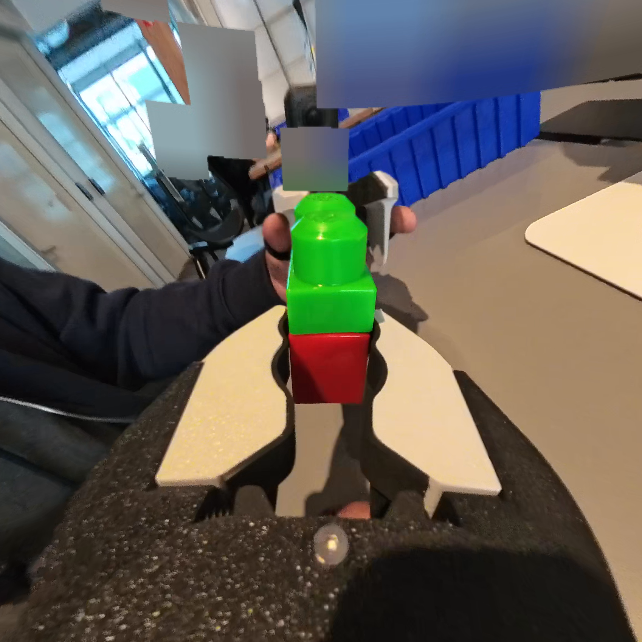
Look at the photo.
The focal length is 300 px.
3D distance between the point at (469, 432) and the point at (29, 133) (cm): 354.3
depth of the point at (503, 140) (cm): 45.1
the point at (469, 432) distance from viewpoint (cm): 7.3
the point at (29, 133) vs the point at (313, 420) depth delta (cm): 216.7
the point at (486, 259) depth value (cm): 30.3
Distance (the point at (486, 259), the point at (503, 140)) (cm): 27.2
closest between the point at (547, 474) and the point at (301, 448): point at (547, 474)
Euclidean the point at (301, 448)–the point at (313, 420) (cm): 2.4
